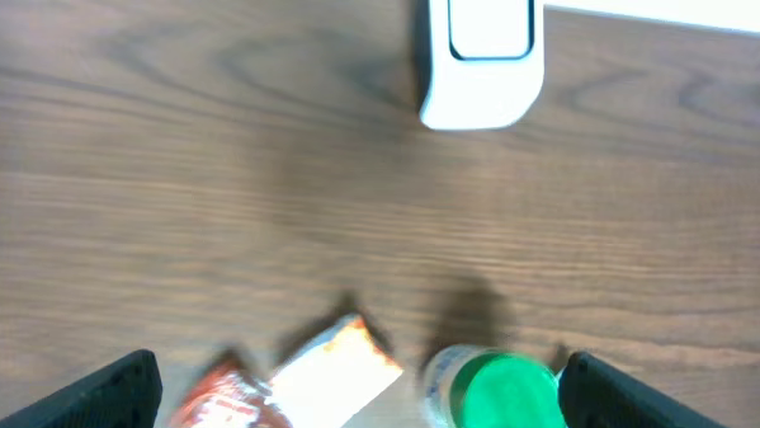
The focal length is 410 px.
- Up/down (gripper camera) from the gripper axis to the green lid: down
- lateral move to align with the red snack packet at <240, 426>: left 7.3 cm
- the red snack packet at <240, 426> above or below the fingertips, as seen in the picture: below
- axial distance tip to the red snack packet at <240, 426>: 10.7 cm
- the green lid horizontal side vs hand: right
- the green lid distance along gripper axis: 9.0 cm
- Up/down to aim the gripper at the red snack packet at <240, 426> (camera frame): down
